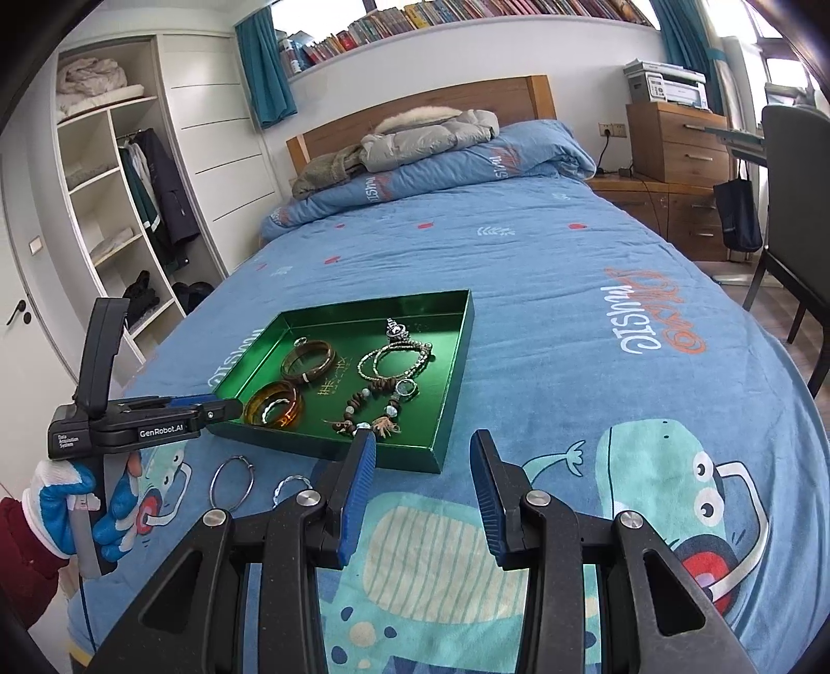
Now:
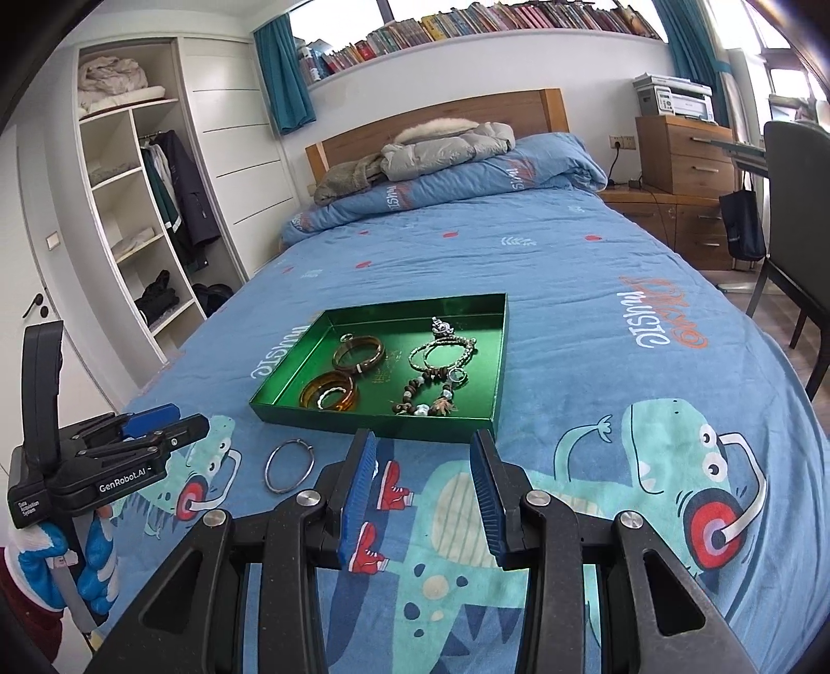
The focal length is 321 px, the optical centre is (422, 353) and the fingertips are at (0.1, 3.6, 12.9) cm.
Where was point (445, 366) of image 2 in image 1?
[394, 377]
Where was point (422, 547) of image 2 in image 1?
[352, 588]
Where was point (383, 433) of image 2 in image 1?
[321, 453]
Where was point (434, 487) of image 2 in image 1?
[369, 520]
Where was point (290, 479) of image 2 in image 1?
[232, 499]
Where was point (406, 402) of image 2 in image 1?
[347, 419]
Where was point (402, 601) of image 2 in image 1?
[329, 644]
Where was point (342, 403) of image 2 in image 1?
[285, 416]
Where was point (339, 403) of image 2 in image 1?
[282, 416]
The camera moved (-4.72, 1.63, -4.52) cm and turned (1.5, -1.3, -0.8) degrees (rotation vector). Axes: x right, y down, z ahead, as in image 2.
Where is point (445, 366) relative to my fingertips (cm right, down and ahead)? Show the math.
In image 1: (394, 377)
Lens distortion: small
Corrected for the turn = (394, 377) rotated by (-1.5, 1.3, 0.8) degrees = (401, 385)
Parallax in x = 401 − 445 = -44 px
Pixels from centre = 401 − 422 = -21 px
Depth = (focal length × move right − pixels from centre × move ahead) / parallax = (321 × (-4.72) − (-21) × (-4.52)) / (-44) = (-1515.12 − 94.92) / (-44) = -1610.04 / (-44) = 36.6 cm
Right of the camera = (x − centre x) × depth / focal length = (445 − 422) × 36.6 / 321 = 2.6 cm
Down from the camera = (y − centre y) × depth / focal length = (366 − 353) × 36.6 / 321 = 1.5 cm
From the fingertips = (right, down, depth) − fingertips = (2.6, 1.5, 36.6) − (0.1, 3.6, 12.9) = (2.5, -2.1, 23.7) cm
Between the fingers? no
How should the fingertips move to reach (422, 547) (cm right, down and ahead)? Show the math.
In image 1: (352, 588)
Lens distortion: too large to triangulate
Depth ≈ 21.6 cm
Right of the camera ≈ -0.1 cm
Down from the camera ≈ 15.1 cm
From the fingertips = (right, down, depth) − fingertips = (-0.1, 15.1, 21.6) − (0.1, 3.6, 12.9) = (-0.2, 11.5, 8.7) cm
Between the fingers? no
